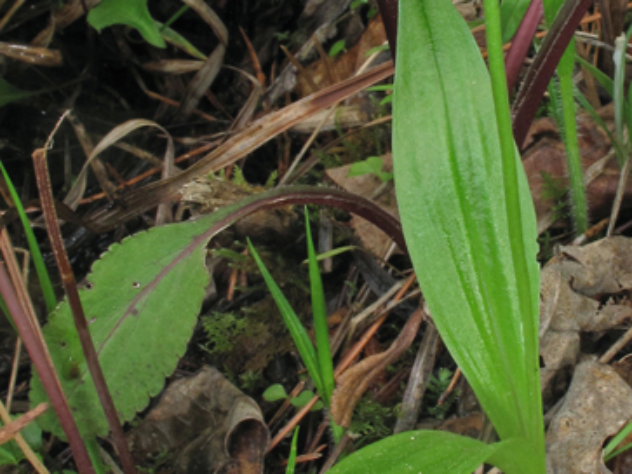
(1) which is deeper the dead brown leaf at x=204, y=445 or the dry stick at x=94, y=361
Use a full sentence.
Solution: Checking the dead brown leaf at x=204, y=445 against the dry stick at x=94, y=361, the farther from the camera turns out to be the dead brown leaf.
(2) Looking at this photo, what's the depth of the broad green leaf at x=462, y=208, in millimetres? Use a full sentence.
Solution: The broad green leaf at x=462, y=208 sits 223 millimetres from the camera.
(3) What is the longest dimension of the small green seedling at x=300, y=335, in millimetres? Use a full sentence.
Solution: Lengthwise, the small green seedling at x=300, y=335 comes in at around 48 millimetres.
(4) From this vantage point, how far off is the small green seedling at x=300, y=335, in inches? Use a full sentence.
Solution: The estimated depth of the small green seedling at x=300, y=335 from the camera is 9.8 inches.
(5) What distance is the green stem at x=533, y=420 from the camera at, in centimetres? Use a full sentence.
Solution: From where the picture was taken, the green stem at x=533, y=420 is about 21.4 centimetres away.
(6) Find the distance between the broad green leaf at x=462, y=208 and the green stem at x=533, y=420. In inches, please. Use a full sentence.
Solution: The actual distance between the broad green leaf at x=462, y=208 and the green stem at x=533, y=420 is close to 1.6 inches.
